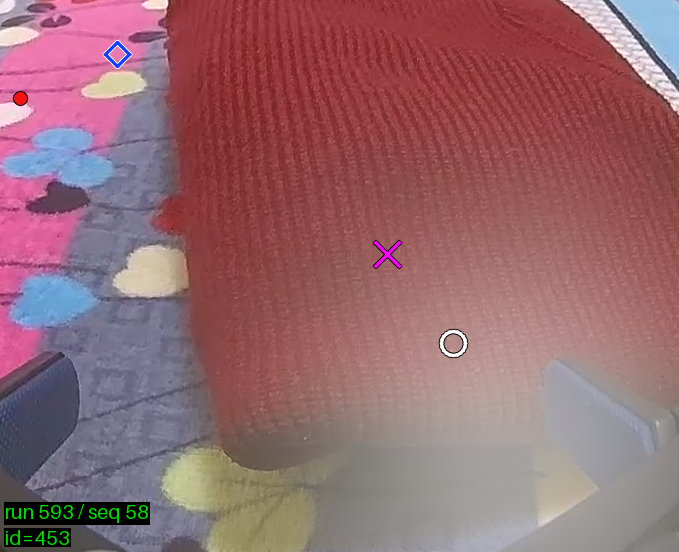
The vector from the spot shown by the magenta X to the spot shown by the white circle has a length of 3.9 centimetres.
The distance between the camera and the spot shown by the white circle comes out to 23.3 centimetres.
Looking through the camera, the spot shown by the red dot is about 44.0 centimetres away.
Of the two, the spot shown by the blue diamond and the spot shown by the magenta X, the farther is the spot shown by the blue diamond.
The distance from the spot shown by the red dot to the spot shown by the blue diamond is 8.6 centimetres.
